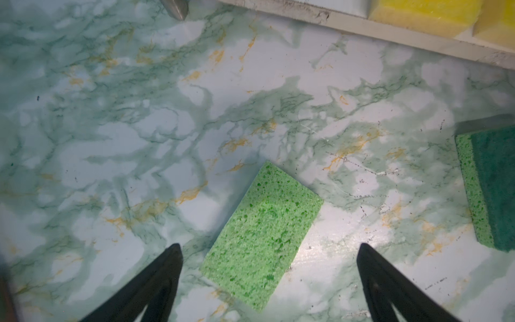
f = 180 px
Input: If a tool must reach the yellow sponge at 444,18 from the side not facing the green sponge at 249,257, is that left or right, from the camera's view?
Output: right
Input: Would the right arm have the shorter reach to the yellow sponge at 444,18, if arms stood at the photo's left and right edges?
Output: yes
